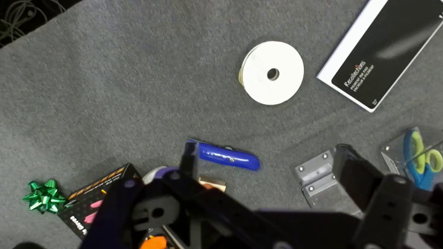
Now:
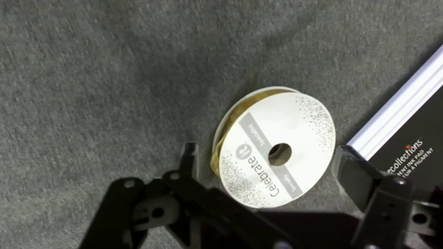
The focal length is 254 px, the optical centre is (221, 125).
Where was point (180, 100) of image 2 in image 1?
[230, 58]
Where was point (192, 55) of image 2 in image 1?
[233, 36]
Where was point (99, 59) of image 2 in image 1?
[194, 45]
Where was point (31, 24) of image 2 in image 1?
[168, 34]
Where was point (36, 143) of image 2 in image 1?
[171, 87]
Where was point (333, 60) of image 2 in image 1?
[304, 26]
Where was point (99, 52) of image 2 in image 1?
[194, 41]
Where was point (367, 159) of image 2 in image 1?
[333, 75]
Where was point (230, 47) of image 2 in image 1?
[250, 29]
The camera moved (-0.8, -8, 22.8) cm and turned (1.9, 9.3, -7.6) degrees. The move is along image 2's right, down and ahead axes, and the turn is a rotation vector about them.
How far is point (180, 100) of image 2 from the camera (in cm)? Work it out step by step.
Match in image 1: (230, 58)
Lens distortion: small
With the camera's turn undone = (230, 58) rotated by (-1.9, -9.3, 7.6) degrees = (197, 66)
Parallax in y = 66 - 100 = -34 px
Pixels from centre = 66 - 125 = -59 px
Depth = (focal length * move down - pixels from centre * move ahead) / parallax = (254 * (-8) - (-59) * 22.8) / (-34) = (-2032 - (-1345.2)) / (-34) = -686.8 / (-34) = 20.2 cm
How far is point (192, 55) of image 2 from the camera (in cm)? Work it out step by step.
Match in image 1: (233, 36)
Lens distortion: small
With the camera's turn undone = (233, 36) rotated by (-1.9, -9.3, 7.6) degrees = (203, 45)
Parallax in x = 203 - 192 = 11 px
Pixels from centre = 203 - 221 = -18 px
Depth = (focal length * move right - pixels from centre * move ahead) / parallax = (254 * (-0.8) - (-18) * 22.8) / 11 = (-203.2 - (-410.4)) / 11 = 207.2 / 11 = 18.8 cm
